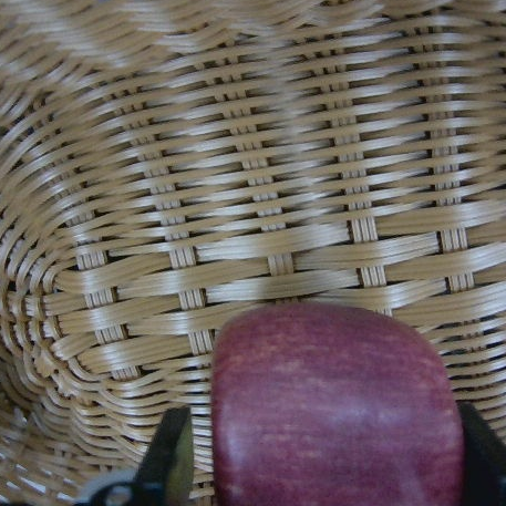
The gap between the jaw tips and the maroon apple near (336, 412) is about 3.6 cm.
